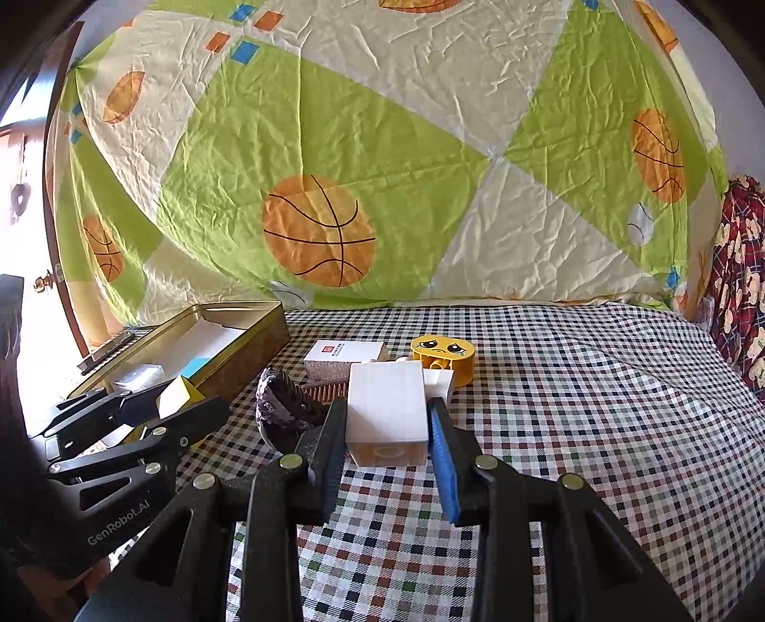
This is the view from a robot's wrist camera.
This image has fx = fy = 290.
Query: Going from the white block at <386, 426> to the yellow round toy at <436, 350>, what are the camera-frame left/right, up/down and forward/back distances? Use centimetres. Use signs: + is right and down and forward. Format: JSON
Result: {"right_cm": 5, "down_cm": -2, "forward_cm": 16}
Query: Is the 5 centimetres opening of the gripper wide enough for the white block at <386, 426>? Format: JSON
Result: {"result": true}
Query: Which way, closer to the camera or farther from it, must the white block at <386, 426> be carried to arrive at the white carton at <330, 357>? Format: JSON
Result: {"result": "farther"}
